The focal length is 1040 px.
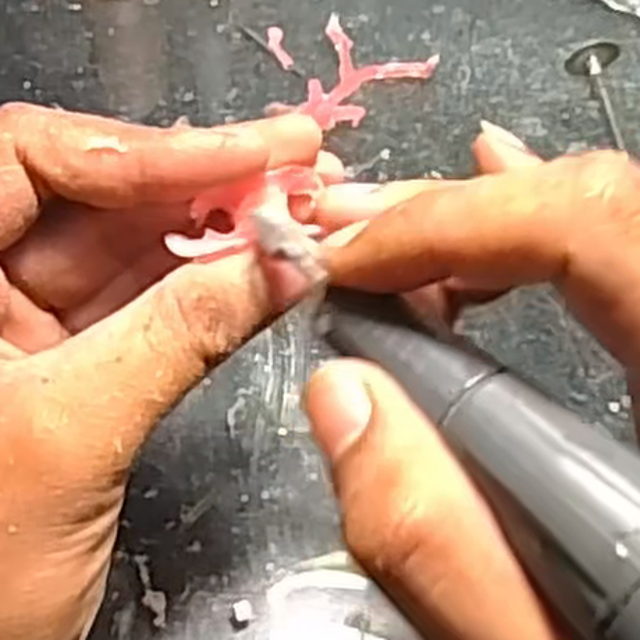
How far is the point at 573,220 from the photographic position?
0.150 meters

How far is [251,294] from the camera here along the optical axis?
0.207 metres

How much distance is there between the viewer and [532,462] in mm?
156

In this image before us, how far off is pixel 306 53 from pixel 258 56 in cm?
1.9

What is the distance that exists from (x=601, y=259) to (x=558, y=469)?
0.030 meters

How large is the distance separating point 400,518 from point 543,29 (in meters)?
0.314

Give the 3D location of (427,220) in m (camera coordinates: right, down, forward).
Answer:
(0.017, -0.016, 0.164)

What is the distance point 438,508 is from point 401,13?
0.310 meters

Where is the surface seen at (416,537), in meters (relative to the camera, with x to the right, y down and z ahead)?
(0.013, 0.031, 0.154)

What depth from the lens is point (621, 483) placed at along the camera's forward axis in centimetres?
15.1

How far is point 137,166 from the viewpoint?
196 mm

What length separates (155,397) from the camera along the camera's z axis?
19.2cm

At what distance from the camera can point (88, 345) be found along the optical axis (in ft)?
0.635

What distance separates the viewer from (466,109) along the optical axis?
0.391 m

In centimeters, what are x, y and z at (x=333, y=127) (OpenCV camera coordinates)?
(0.5, -6.9, 37.0)

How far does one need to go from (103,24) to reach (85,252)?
228 mm

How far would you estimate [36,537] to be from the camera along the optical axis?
0.180 meters
